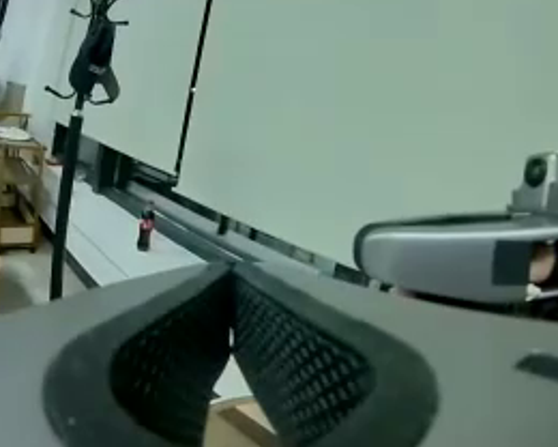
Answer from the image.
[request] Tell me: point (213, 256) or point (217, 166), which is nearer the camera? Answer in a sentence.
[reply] For point (213, 256) versus point (217, 166), closer to the camera is point (217, 166).
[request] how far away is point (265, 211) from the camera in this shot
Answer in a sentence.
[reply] From the viewpoint of this photo, point (265, 211) is 4.0 feet away.
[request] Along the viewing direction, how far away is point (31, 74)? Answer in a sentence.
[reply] The camera is separated from point (31, 74) by 7.0 feet.
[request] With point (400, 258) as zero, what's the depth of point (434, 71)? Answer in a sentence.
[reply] The depth of point (434, 71) minus the depth of point (400, 258) comes out to 2.3 feet.
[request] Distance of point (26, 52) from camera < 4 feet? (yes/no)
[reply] no
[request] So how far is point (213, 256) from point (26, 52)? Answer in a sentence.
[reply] A string stretched from point (213, 256) to point (26, 52) would measure 9.0 feet.
